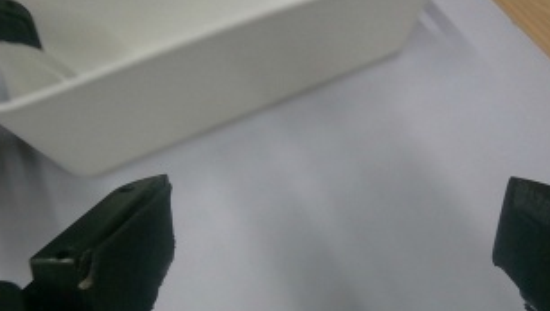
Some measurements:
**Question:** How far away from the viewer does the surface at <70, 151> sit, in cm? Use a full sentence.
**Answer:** Seen from the camera, the surface at <70, 151> lies at a depth of 22.6 cm.

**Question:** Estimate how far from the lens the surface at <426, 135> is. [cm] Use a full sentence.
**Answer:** The camera sees the surface at <426, 135> at a depth of 28.2 cm.

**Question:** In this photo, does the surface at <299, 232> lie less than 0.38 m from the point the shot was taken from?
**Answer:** Yes

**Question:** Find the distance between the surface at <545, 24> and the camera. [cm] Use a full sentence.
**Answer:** The surface at <545, 24> is at a depth of 35.4 cm.

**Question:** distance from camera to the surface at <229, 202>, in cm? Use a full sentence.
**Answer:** Looking through the camera, the surface at <229, 202> is about 25.9 cm away.

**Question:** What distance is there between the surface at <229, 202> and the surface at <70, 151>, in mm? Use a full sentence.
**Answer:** A string stretched from the surface at <229, 202> to the surface at <70, 151> would measure 97 mm.

